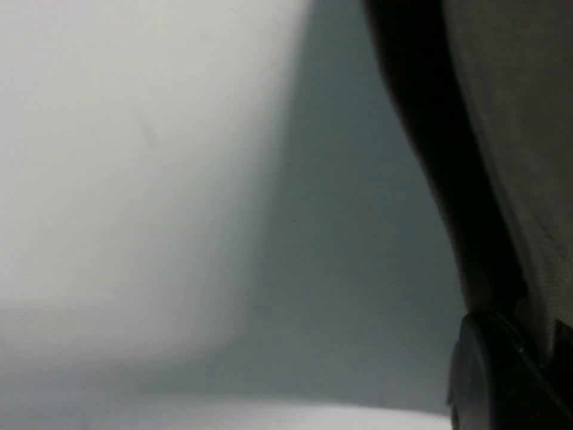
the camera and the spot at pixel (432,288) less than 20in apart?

Yes.

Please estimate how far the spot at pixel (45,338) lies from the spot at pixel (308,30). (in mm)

Approx. 133mm.

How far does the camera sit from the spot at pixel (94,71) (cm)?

Approx. 16.6cm.

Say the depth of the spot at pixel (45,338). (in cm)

Approx. 16.5cm.

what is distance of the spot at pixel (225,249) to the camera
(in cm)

Approx. 18.5cm.

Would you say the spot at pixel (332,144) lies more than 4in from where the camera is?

Yes.

